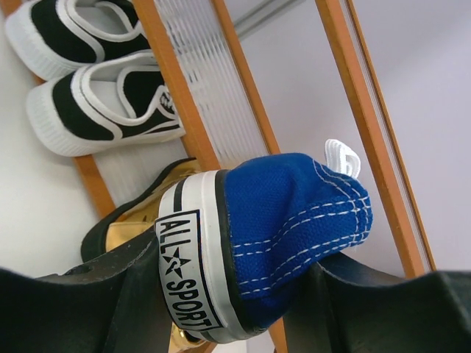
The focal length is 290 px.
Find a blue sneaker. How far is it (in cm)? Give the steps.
Position in the image: (241, 232)
Endpoints: (244, 163), (284, 312)
Size in pixels = √((284 - 244)² + (312 - 163)²) = 154 px
Real size ≈ 5.8 cm
Distance = focal length × real size / size in pixels = 290 × 5.8 / 154 = 10.9 cm
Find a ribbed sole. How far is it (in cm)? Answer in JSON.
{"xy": [48, 65], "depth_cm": 27.5}
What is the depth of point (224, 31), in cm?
35.4
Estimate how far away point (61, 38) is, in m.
0.26
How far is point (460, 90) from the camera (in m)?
0.34
